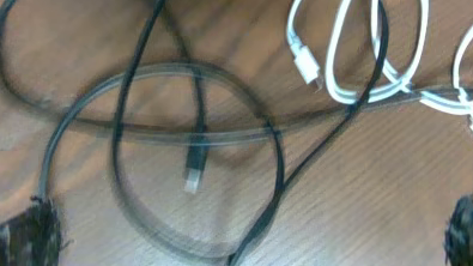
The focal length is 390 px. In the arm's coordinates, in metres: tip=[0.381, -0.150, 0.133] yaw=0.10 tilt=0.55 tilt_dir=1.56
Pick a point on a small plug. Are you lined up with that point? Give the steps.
Small plug: pixel (196, 150)
Going straight down, the gripper lands at: (231, 183)
Gap right in the picture ≈ -0.020 m
Gap up in the picture ≈ 0.020 m
Picture right, in the arm's axes = (cos(yaw), sin(yaw)) = (cos(0.10), sin(0.10)) = (0.995, 0.100)
Picture up, in the arm's axes = (-sin(yaw), cos(yaw)) = (-0.100, 0.995)
Move = gap right · picture right + gap up · picture up = -0.020 · (0.995, 0.100) + 0.020 · (-0.100, 0.995) = (-0.022, 0.018) m
Goal = tip + move = (0.381, -0.150) + (-0.022, 0.018) = (0.359, -0.132) m
Length of the move = √((-0.022)² + 0.018²) = 0.028 m
Lined up (within 0.02 m)? 0.028 ≥ 0.02, so no
